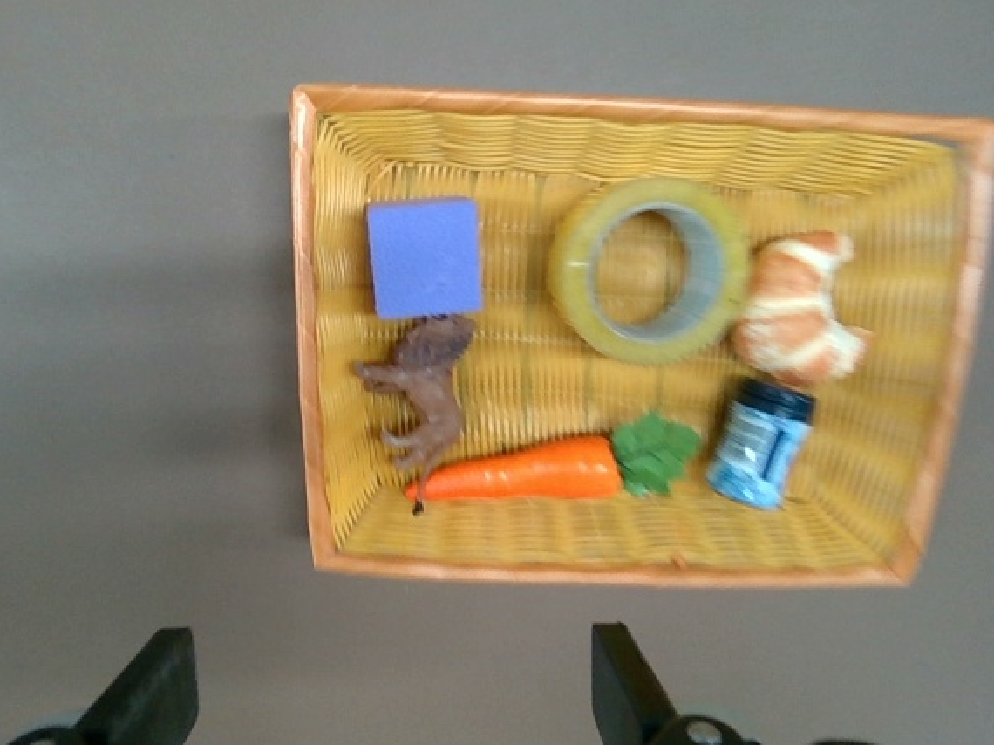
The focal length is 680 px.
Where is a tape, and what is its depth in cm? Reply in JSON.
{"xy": [571, 280], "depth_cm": 39.2}
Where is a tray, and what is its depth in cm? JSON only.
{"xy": [574, 573], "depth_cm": 41.3}
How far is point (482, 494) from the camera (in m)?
0.442
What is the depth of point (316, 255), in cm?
36.4
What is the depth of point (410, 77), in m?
0.406
